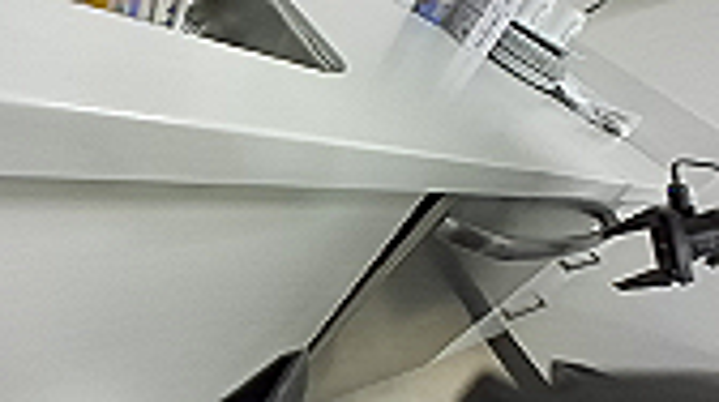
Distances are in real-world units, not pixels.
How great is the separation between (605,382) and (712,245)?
0.527 metres

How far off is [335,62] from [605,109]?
99.9 cm

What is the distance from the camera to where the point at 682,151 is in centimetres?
111.6

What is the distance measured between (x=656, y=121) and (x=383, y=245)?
115.1cm

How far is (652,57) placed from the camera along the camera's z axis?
1.161 meters

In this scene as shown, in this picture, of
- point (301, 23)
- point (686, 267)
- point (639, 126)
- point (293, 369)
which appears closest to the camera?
point (293, 369)

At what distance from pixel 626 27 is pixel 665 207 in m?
0.921

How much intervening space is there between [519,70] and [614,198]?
1.492ft

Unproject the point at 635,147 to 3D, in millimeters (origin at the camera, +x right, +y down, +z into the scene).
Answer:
(824, -160, 1157)

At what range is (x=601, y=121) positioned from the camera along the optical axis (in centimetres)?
106.7

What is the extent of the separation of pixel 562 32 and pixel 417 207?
82.4 cm

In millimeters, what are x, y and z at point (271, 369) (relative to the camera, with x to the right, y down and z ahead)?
(-27, 53, 122)

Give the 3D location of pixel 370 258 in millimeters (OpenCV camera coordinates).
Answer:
(13, 68, 457)

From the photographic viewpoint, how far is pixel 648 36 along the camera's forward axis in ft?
3.822

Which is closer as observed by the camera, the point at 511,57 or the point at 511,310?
the point at 511,57

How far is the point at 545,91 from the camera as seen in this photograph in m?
1.050

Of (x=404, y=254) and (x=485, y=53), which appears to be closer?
(x=404, y=254)

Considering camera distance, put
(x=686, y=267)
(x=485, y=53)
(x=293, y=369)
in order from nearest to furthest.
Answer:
1. (x=293, y=369)
2. (x=686, y=267)
3. (x=485, y=53)

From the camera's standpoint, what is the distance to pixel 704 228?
21.33 inches

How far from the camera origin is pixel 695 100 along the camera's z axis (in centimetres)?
109.7

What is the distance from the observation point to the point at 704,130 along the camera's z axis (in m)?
1.085

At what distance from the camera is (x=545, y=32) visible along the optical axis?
0.981 m

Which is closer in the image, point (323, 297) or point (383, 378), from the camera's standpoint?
point (323, 297)
